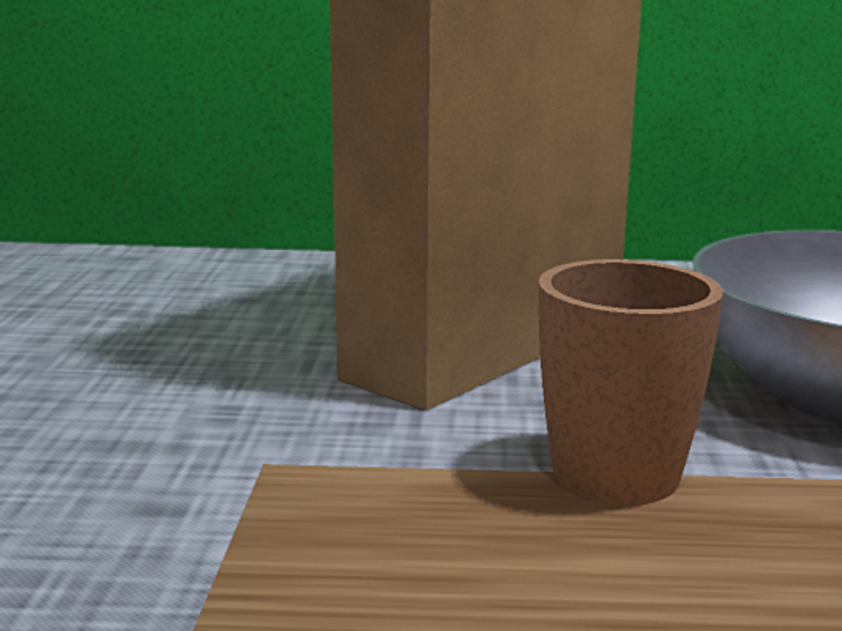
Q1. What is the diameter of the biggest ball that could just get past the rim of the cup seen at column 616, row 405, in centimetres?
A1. Roughly 4.9 cm.

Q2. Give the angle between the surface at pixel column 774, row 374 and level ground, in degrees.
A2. Roughly 51°.

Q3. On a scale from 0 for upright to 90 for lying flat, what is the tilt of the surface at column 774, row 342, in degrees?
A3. Roughly 17°.

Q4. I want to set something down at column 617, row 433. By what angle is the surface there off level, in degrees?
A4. Roughly 82°.

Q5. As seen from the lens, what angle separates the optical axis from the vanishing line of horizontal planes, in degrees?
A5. Roughly 19°.

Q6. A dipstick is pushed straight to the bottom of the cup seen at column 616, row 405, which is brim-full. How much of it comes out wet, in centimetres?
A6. Roughly 5.9 cm.

